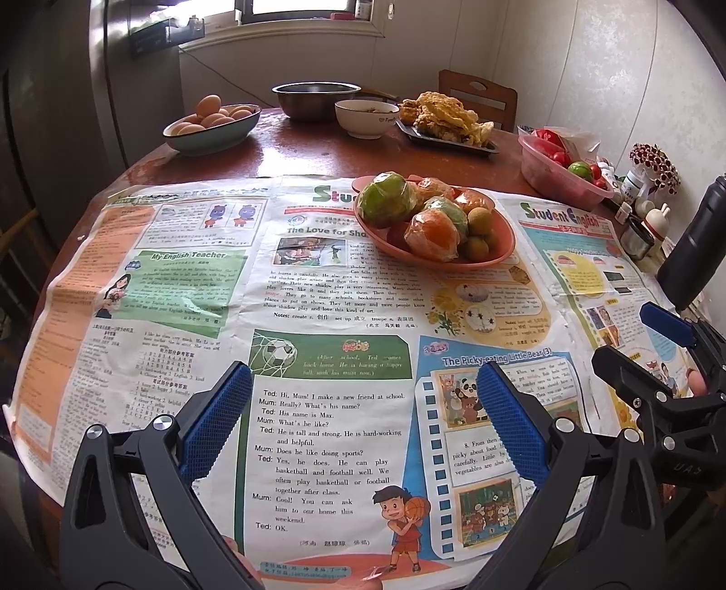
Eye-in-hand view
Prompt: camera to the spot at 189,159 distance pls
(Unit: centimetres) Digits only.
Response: 36.4

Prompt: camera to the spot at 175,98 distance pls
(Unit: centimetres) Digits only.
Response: 75.0

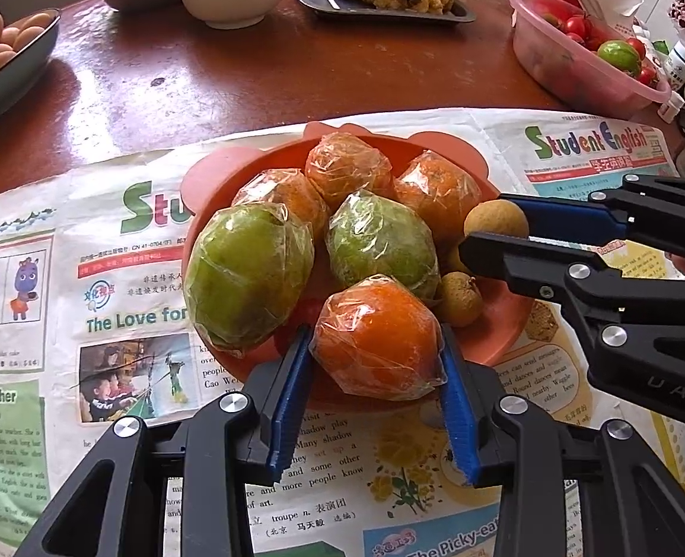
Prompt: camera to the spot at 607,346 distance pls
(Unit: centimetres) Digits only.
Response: 7.3

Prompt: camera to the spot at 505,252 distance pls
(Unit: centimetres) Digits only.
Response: 12.2

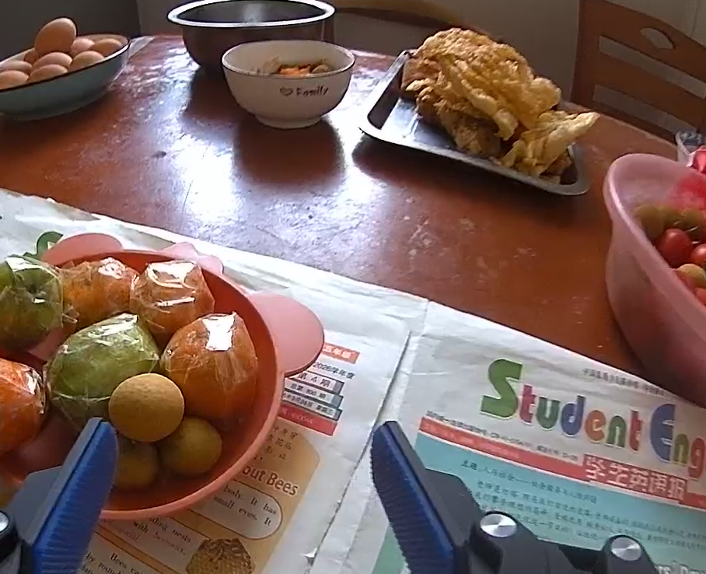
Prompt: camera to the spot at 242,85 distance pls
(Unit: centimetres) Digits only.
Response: 36.0

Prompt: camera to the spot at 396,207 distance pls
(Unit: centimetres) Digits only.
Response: 32.9

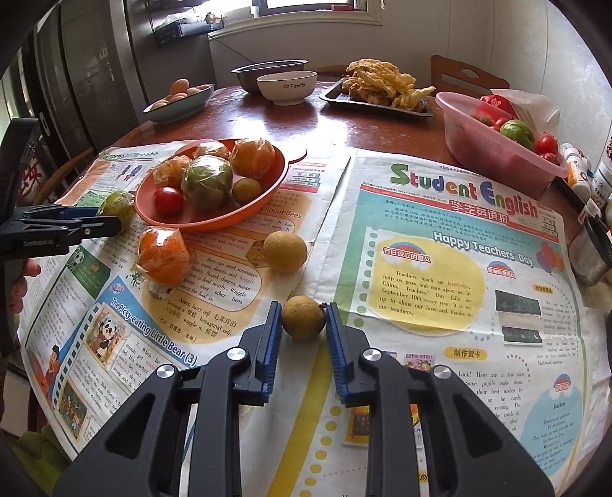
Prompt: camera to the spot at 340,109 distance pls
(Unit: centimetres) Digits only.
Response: 35.3

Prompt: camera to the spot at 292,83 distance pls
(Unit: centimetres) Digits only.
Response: 32.4

